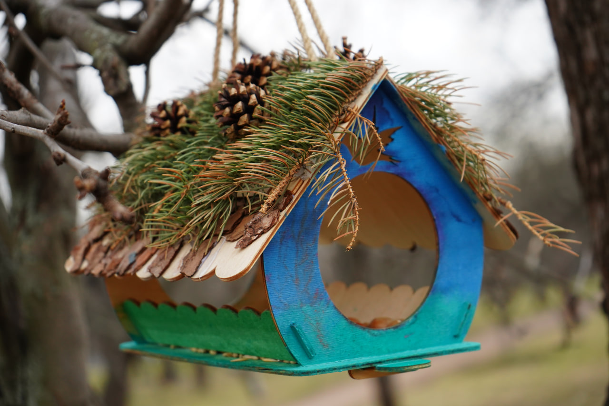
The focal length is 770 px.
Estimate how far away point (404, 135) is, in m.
0.579
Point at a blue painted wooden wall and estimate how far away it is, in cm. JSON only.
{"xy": [446, 292], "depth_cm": 60.8}
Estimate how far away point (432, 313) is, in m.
0.598
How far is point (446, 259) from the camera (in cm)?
60.9
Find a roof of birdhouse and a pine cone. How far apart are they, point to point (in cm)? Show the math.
Roof of birdhouse: pixel (270, 167), depth ≈ 49.1 cm
Pine cone: pixel (239, 108), depth ≈ 52.8 cm
Offset across the image ≈ 4.8 cm
Depth offset = 52.8 − 49.1 = 3.7 cm
Total distance = √(offset across the image² + depth offset²) = √(4.8² + 3.7²) = 6.1 cm
